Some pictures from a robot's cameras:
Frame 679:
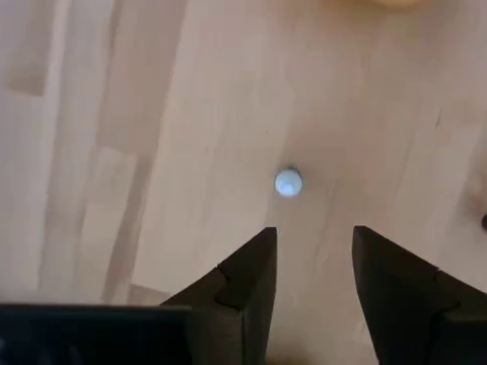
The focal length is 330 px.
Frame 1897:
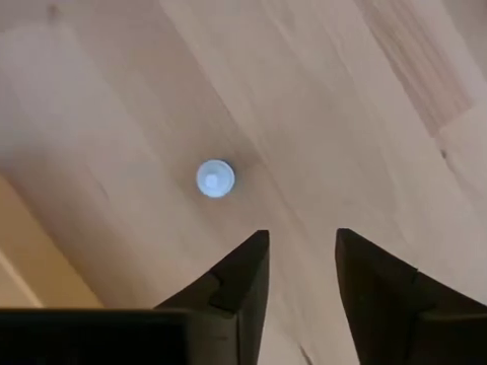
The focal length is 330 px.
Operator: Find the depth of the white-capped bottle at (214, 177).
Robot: ~15.0 cm
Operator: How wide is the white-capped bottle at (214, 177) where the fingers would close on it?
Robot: ~1.8 cm
